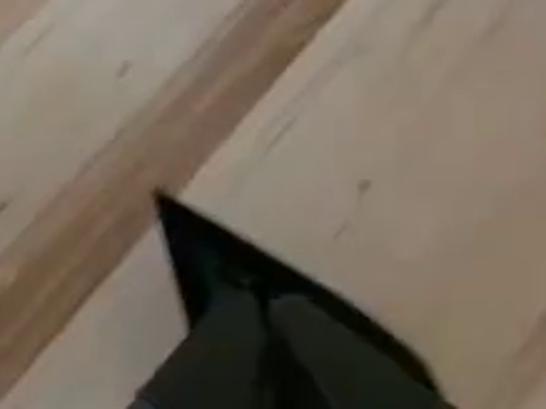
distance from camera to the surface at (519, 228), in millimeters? Roughly 195 mm.
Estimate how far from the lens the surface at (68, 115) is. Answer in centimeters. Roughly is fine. Roughly 15 cm.
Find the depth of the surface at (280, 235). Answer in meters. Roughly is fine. Roughly 0.17 m.
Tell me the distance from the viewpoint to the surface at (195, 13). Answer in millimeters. Roughly 158 mm.
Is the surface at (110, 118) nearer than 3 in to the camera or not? No.
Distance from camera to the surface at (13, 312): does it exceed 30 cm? No.
